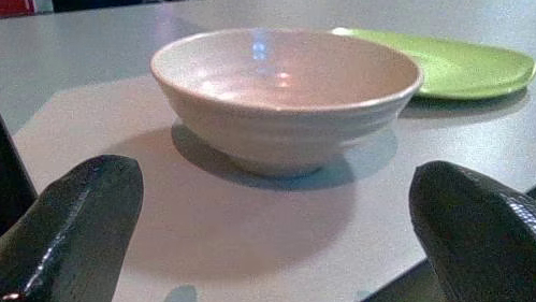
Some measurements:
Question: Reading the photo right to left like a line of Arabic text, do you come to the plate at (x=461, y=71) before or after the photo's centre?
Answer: Before.

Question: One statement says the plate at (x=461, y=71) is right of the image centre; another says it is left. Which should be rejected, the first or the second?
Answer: The second.

